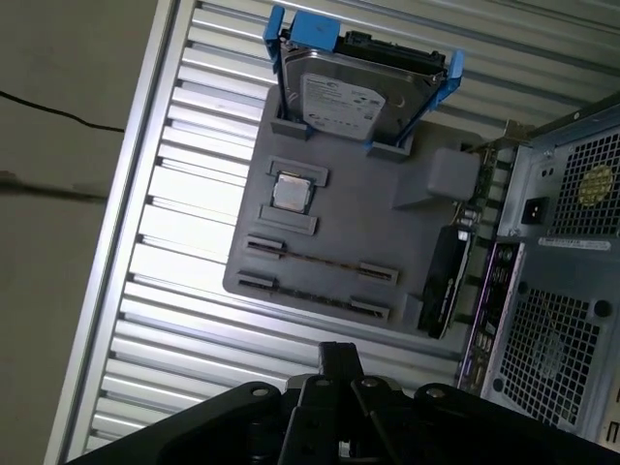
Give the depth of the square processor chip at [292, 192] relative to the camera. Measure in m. 0.360 m
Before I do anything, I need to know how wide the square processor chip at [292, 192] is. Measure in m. 0.035 m
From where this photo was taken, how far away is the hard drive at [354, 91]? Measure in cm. 26.0 cm
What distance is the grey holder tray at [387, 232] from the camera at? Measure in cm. 36.8 cm
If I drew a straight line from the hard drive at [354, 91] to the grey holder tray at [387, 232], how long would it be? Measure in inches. 6.0 in
